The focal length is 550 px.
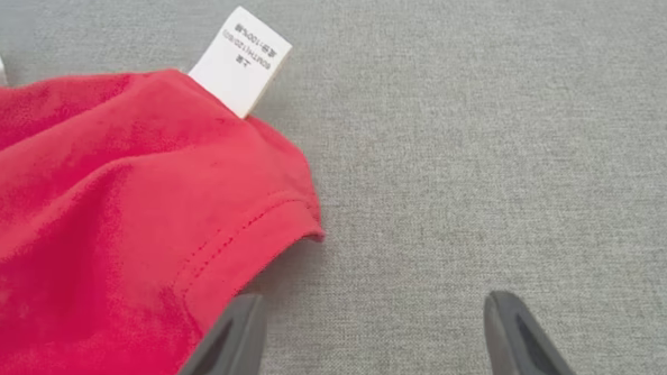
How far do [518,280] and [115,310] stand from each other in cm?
13.6

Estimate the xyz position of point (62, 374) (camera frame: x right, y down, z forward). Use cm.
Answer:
(-8.9, 6.1, 18.1)

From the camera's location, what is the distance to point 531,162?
22.1 cm

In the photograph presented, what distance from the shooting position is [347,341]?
0.17 m

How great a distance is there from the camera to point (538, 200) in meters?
0.21

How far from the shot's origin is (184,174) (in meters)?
0.19

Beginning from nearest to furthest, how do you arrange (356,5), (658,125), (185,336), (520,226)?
(185,336), (520,226), (658,125), (356,5)

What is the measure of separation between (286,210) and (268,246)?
0.01 metres

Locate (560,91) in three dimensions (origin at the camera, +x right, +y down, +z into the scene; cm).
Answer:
(10.4, -4.4, 25.1)

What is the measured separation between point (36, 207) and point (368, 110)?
13.2 centimetres

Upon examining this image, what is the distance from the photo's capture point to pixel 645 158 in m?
0.22

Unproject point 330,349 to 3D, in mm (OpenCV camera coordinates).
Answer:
(-1, 52, 172)

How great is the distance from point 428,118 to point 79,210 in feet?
0.46

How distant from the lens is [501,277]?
0.18 m

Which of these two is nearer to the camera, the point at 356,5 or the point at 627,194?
the point at 627,194

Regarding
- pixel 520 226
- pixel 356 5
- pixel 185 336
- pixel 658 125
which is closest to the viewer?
pixel 185 336

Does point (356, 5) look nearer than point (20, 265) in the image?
No

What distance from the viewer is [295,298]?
186 mm

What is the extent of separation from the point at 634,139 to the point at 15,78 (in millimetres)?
283

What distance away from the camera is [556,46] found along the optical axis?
0.28m

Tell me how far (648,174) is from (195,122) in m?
0.17

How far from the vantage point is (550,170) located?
21.7 centimetres

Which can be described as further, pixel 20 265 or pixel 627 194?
pixel 627 194
